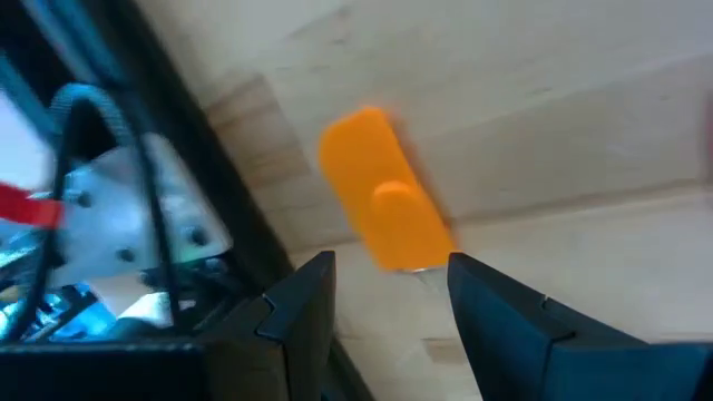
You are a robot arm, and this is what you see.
depth of the small orange utensil
Answer: 4.9 in
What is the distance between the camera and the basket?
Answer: No basket in view, so I can't say.
